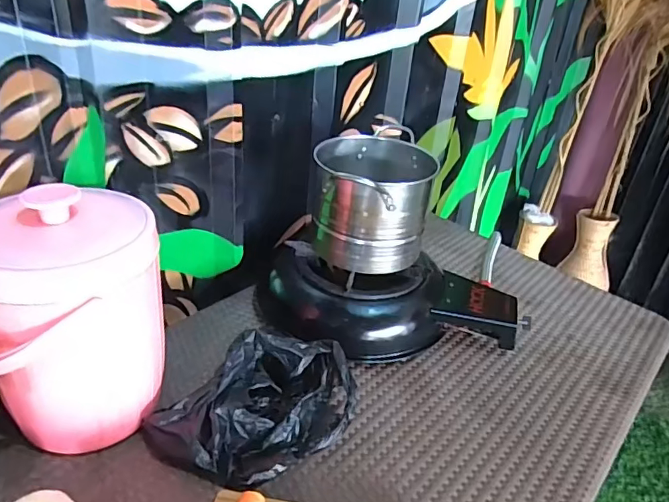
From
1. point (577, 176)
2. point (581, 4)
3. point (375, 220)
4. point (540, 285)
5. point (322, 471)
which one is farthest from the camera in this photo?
point (577, 176)

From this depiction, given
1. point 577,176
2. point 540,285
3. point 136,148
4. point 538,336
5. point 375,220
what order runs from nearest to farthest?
point 136,148 → point 375,220 → point 538,336 → point 540,285 → point 577,176

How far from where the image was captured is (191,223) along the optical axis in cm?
90.9

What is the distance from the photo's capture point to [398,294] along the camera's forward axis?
87.3 cm

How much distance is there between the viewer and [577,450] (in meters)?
0.758

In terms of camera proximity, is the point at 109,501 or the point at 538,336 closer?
the point at 109,501

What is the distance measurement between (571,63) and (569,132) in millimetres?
270

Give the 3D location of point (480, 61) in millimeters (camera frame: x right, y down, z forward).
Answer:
(428, -557, 1475)

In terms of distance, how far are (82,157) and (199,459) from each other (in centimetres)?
43.3

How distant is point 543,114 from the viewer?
1.997 m

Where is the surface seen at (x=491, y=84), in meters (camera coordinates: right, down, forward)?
(0.489, -0.520, 1.570)

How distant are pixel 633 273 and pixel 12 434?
2.320 metres

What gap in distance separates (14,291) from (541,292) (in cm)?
100.7

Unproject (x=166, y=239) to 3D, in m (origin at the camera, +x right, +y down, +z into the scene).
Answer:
(-0.297, -0.021, 0.890)

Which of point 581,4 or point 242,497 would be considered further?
point 581,4

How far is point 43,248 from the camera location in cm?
56.4

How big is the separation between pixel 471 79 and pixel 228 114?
91.7 centimetres

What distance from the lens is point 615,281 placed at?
225.3 cm

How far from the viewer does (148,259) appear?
609 millimetres

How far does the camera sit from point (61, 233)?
585 mm

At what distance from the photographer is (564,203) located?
245.7 cm

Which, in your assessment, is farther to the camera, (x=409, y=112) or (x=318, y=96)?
(x=409, y=112)

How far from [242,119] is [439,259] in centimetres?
57.6
